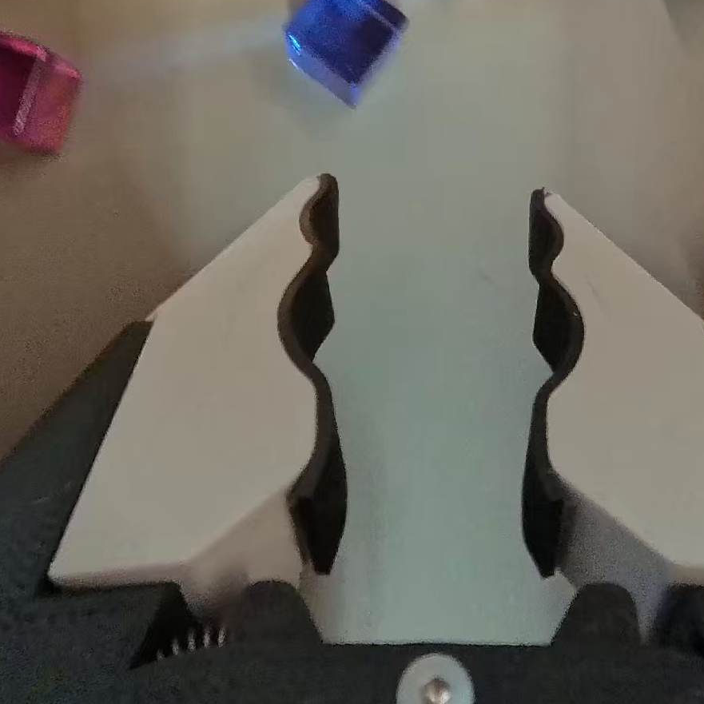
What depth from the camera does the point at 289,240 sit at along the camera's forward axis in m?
0.113

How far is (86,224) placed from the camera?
0.192 meters

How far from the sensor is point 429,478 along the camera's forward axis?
0.206 metres

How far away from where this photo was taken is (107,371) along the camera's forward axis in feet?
0.303

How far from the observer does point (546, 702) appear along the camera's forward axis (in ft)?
0.173

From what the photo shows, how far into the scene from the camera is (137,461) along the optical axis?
8.0 centimetres

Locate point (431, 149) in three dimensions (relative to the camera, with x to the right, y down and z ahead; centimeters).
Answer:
(2.5, -6.4, 19.0)

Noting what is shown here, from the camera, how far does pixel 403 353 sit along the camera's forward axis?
200 millimetres

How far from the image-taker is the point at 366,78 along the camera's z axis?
16.7cm

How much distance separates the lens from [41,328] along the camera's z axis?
0.196 meters
